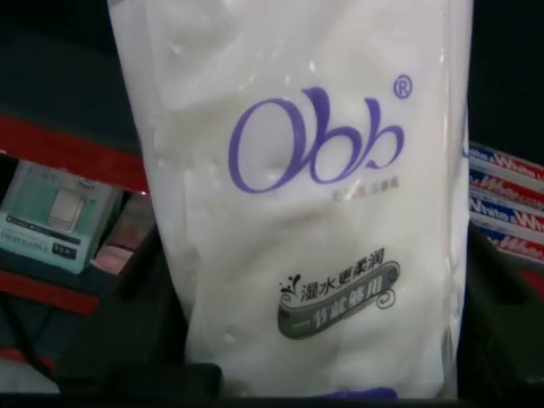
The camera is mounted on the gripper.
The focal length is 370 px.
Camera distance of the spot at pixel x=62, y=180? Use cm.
67.5 centimetres
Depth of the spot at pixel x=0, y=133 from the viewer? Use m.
0.364 metres
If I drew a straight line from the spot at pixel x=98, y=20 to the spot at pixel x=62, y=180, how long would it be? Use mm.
341 millimetres
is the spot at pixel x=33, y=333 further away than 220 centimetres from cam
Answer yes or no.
no
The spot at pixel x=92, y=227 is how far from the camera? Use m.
0.680 metres
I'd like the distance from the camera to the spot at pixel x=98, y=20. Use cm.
43.6 centimetres
